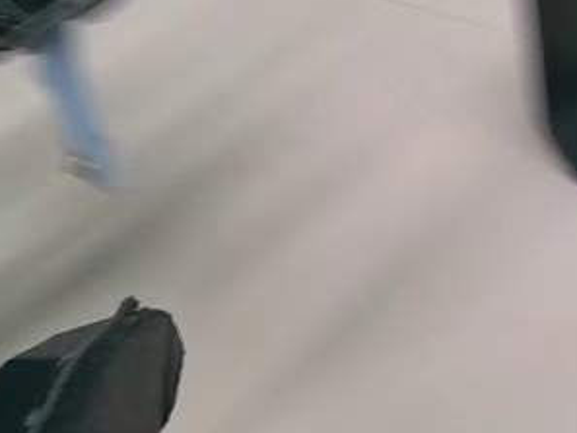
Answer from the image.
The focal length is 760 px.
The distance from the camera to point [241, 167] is 35.2 cm.
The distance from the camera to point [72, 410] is 6.9 cm.
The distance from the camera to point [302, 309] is 28.0 cm.
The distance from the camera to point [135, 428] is 8.3 cm.
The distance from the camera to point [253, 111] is 38.1 cm.
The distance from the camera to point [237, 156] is 36.0 cm.
